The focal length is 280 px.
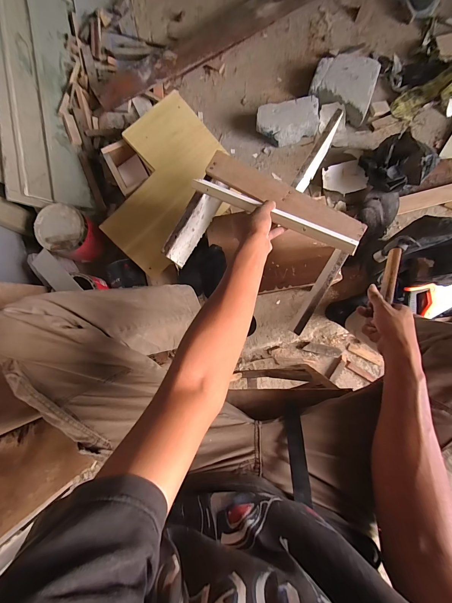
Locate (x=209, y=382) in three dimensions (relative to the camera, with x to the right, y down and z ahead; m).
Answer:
(-0.019, 0.091, 0.312)

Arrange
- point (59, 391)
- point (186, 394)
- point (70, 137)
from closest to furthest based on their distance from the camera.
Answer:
point (186, 394) → point (59, 391) → point (70, 137)

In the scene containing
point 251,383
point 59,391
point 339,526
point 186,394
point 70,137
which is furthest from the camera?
point 70,137

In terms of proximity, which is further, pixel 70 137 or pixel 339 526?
pixel 70 137

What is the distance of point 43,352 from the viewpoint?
1.331ft

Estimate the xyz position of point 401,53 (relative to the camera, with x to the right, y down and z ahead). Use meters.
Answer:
(0.593, -0.836, 0.930)

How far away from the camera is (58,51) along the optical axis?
1011 millimetres

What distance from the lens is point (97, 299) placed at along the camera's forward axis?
515 mm

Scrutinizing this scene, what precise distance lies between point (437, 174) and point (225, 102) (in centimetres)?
75.6

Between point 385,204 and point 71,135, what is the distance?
1.08 m

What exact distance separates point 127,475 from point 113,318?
33.9 centimetres

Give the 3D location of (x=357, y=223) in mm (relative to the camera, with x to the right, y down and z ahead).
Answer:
(256, -152, 536)

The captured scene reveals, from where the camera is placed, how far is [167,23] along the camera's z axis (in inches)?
41.22

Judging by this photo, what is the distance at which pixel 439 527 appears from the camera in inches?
11.97

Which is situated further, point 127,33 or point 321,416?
point 127,33

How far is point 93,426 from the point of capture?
0.40 meters

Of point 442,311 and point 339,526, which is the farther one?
point 442,311

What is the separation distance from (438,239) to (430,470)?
1.912ft

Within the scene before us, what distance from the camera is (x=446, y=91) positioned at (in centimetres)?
85.8

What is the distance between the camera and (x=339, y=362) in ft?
2.97

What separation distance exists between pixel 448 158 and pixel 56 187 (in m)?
1.29

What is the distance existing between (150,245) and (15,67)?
2.409 ft

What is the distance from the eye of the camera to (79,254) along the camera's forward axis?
87.2 cm
